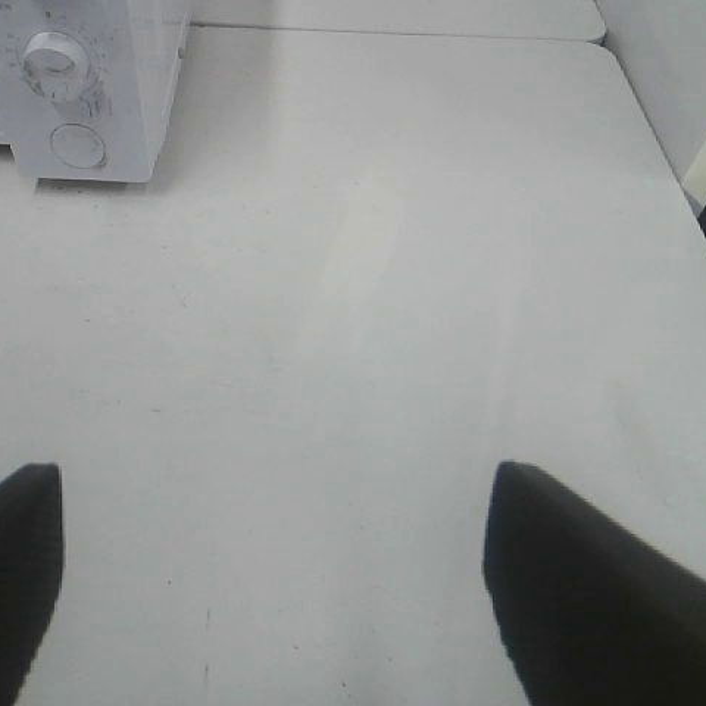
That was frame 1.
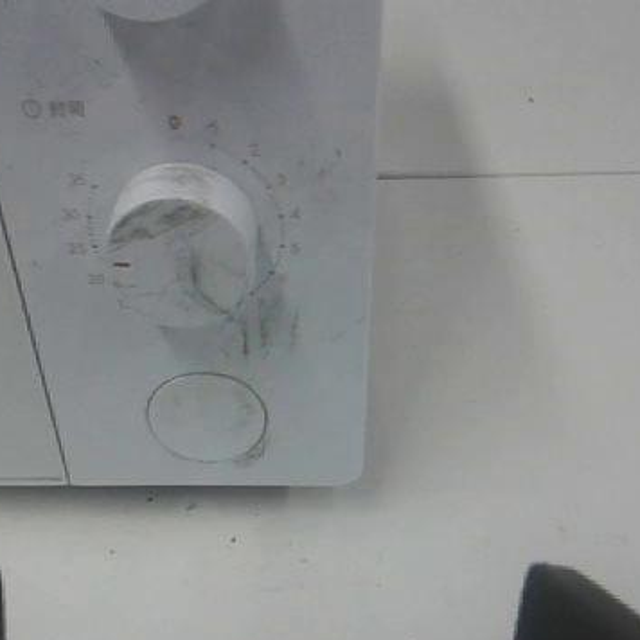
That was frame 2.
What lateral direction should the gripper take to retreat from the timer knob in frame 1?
Right
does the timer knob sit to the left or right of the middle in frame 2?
Left
